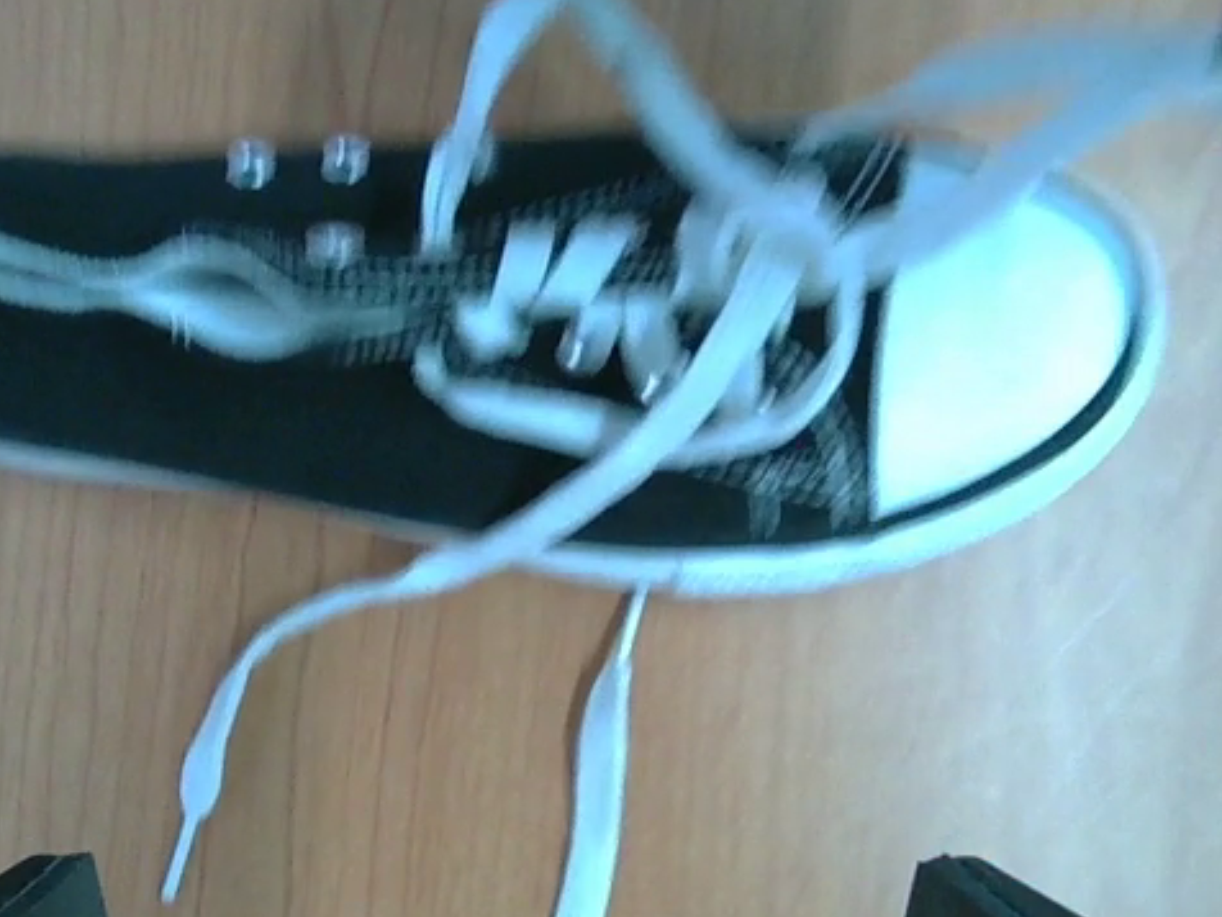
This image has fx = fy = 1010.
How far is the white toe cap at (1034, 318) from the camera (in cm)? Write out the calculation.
Real span ≈ 5.5 cm
Edge pixels: (874, 415), (1138, 257)
Apparent span = sqrt((1138 - 874)^2 + (415 - 257)^2) = 308 px
Distance from the camera = focal length * real span / apparent span = 1010 * 5.5 / 308 = 18.0 cm
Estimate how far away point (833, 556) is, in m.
0.191
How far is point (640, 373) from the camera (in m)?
0.177
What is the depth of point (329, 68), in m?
0.222
